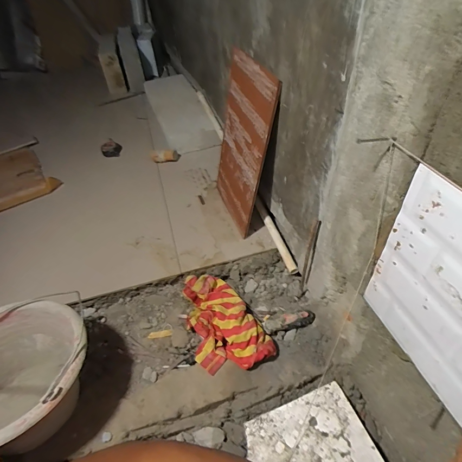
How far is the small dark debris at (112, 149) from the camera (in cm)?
115.0
